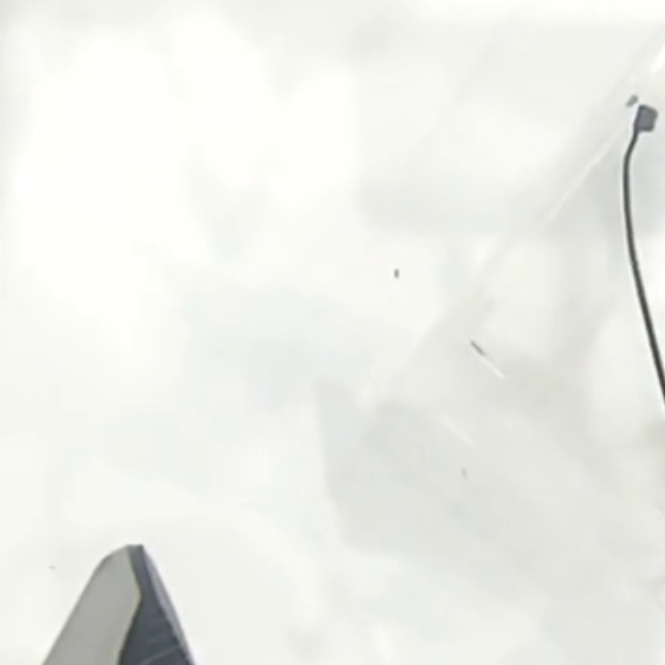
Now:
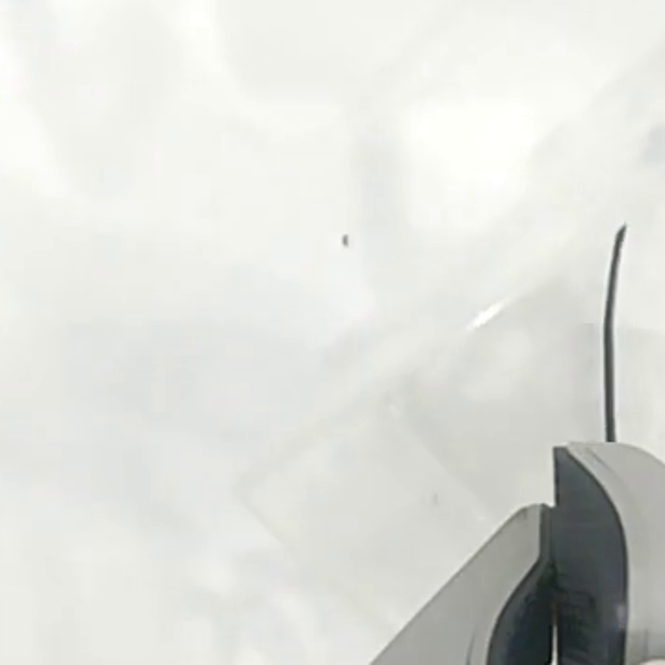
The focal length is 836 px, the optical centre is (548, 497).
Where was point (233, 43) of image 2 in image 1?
[321, 145]
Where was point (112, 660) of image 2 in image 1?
[211, 644]
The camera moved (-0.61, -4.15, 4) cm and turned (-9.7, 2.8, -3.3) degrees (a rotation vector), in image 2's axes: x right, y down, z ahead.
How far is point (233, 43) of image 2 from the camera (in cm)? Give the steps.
In image 1: (321, 145)
Lens distortion: small
Corrected for the turn = (321, 145) rotated by (9.7, -2.8, 3.3) degrees = (280, -59)
Disparity in y = -59 - 43 = -102 px
Pixels from centre = -59 - 497 = -556 px
Depth = (focal length * move down - pixels from centre * move ahead) / disparity = (836 * (-4.15) - (-556) * 4) / (-102) = (-3469.4 - (-2224)) / (-102) = -1245.4 / (-102) = 12.2 cm
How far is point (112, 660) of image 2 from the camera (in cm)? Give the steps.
In image 1: (211, 644)
Lens distortion: small
Corrected for the turn = (211, 644) rotated by (9.7, -2.8, 3.3) degrees = (163, 482)
Disparity in y = 482 - 660 = -178 px
Pixels from centre = 482 - 497 = -15 px
Depth = (focal length * move down - pixels from centre * move ahead) / disparity = (836 * (-4.15) - (-15) * 4) / (-178) = (-3469.4 - (-60)) / (-178) = -3409.4 / (-178) = 19.2 cm
